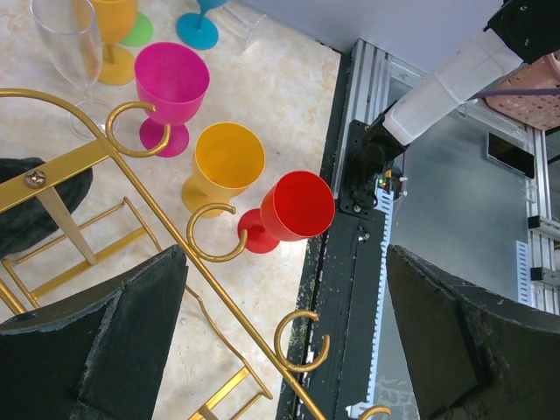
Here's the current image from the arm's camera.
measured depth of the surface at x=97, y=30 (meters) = 0.343
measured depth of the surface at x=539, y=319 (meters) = 0.071
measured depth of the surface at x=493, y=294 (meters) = 0.092
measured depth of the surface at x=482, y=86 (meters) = 0.396
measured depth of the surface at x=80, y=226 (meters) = 0.464
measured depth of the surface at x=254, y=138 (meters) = 0.414
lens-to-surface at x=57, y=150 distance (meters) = 0.479
